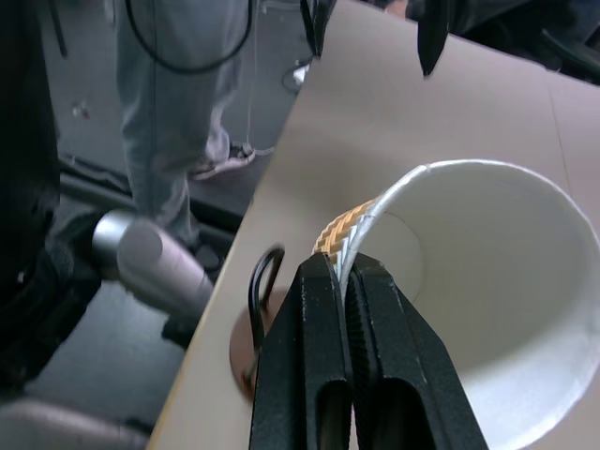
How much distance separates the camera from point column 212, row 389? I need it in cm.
28.8
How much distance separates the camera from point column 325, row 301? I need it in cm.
6.8
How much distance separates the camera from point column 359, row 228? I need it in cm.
8.3
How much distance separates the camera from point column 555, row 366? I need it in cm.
9.6
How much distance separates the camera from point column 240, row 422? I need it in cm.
28.0
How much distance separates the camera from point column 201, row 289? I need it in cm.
50.1
